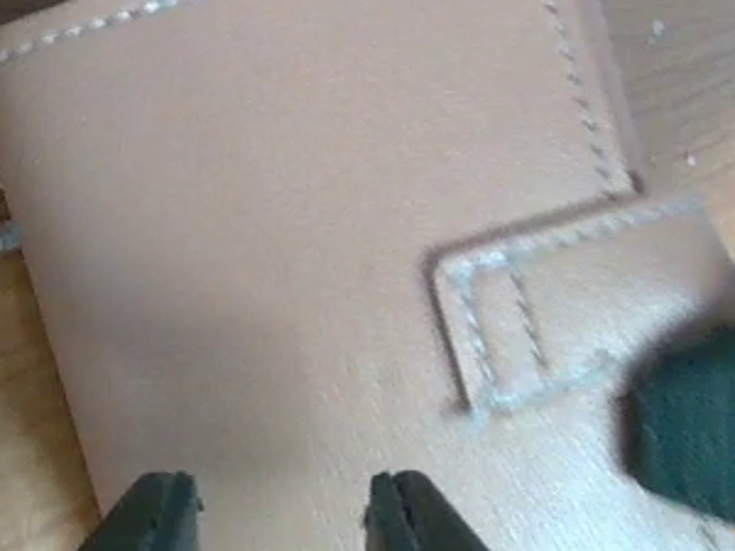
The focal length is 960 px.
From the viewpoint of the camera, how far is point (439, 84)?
112mm

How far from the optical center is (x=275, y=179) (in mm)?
109

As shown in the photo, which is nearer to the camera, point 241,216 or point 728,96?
point 241,216

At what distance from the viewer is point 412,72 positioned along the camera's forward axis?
0.364 ft

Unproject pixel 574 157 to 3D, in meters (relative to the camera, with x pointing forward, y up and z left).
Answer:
(0.115, 0.014, -0.024)

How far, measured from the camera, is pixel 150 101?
0.107m

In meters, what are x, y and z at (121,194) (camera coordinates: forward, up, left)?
(0.107, 0.009, 0.028)

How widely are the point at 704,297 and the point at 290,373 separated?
50 millimetres

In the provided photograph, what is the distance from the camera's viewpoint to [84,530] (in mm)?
122

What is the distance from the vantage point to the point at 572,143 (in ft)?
0.378

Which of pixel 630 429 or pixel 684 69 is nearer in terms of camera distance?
pixel 630 429

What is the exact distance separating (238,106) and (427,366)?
0.121ft

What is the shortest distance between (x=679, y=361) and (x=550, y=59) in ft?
0.125

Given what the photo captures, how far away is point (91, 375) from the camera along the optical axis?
11.1 centimetres

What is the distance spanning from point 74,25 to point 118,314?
0.033 m

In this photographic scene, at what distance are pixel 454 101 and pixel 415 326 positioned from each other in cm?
2.7

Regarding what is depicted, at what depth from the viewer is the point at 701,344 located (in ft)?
0.385

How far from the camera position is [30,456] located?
0.118 metres

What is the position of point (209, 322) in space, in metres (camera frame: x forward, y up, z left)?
(0.110, -0.005, 0.018)

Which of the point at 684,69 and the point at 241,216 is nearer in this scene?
the point at 241,216
